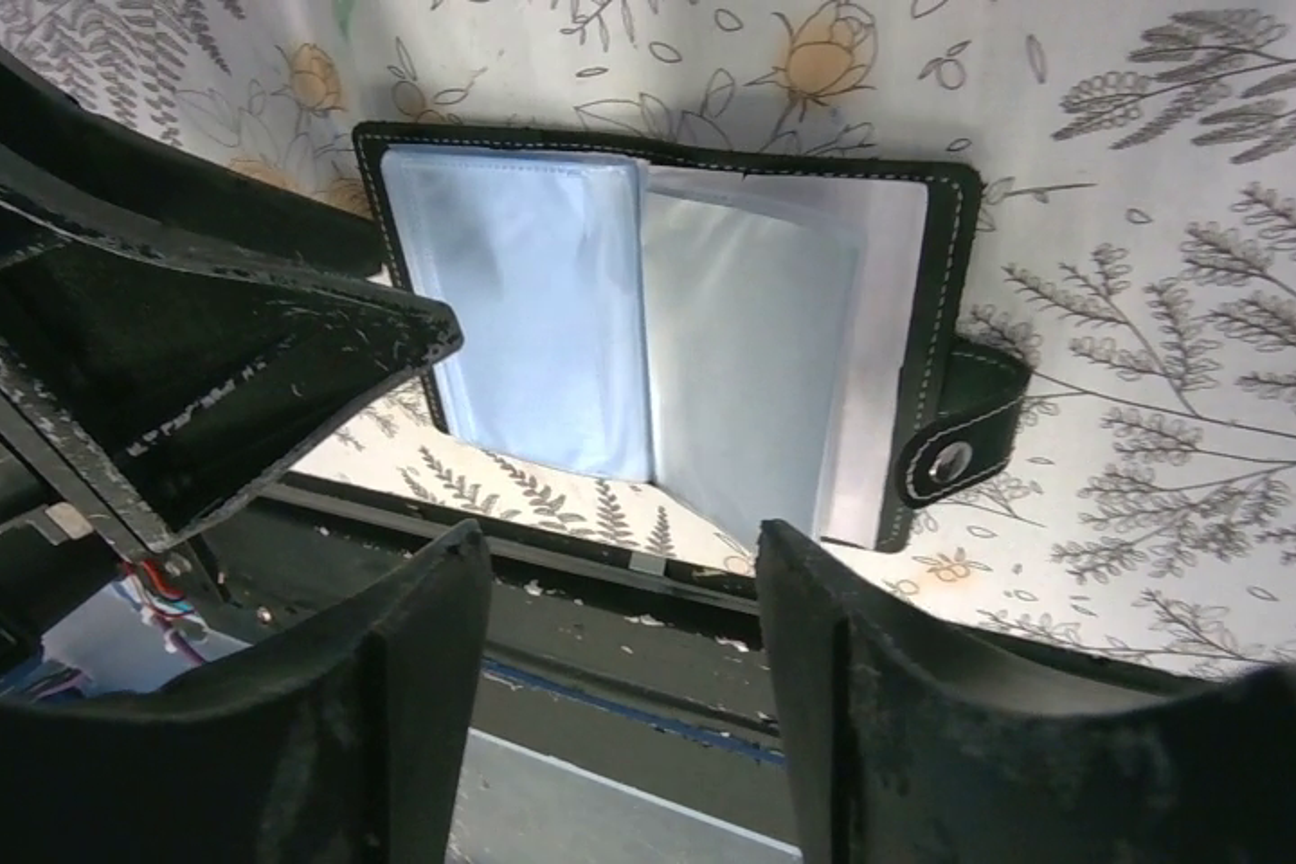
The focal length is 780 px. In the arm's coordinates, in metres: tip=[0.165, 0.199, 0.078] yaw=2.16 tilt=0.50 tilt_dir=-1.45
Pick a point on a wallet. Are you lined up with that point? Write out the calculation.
Wallet: at (701, 296)
Where the gripper would land: (729, 382)
Gap right in the picture ≈ -0.009 m
Gap up in the picture ≈ 0.021 m
Picture right, in the arm's axes = (cos(yaw), sin(yaw)) = (cos(2.16), sin(2.16)) = (-0.556, 0.831)
Picture up, in the arm's axes = (-sin(yaw), cos(yaw)) = (-0.831, -0.556)
Move = gap right × picture right + gap up × picture up = -0.009 × (-0.556, 0.831) + 0.021 × (-0.831, -0.556) = (-0.012, -0.019) m
Target = tip + move = (0.165, 0.199) + (-0.012, -0.019) = (0.153, 0.180) m
Distance to move = √((-0.012)² + (-0.019)²) = 0.022 m
Lined up (within 0.02 m)? 0.022 ≥ 0.02, so no
